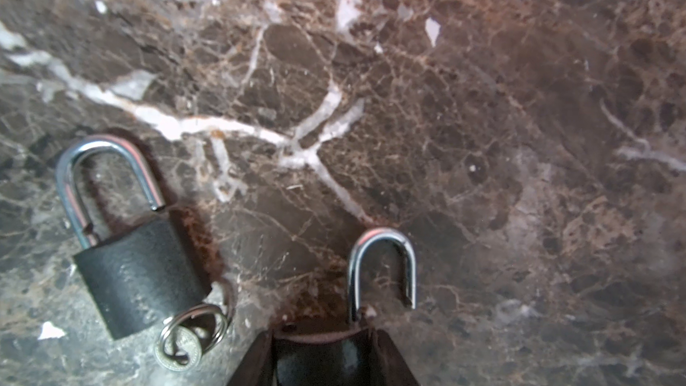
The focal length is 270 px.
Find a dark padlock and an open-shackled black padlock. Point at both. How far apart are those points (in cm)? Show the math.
Dark padlock: pixel (143, 278), depth: about 8.1 cm
Open-shackled black padlock: pixel (337, 365), depth: about 8.4 cm
Gap in the image plane: about 6.4 cm
Depth gap = 8.4 - 8.1 = 0.3 cm
Distance = sqrt(gap in the image plane^2 + depth gap^2) = sqrt(6.4^2 + 0.3^2) = 6.4 cm
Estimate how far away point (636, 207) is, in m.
0.104
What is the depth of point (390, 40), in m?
0.093
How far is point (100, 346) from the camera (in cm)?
9.3
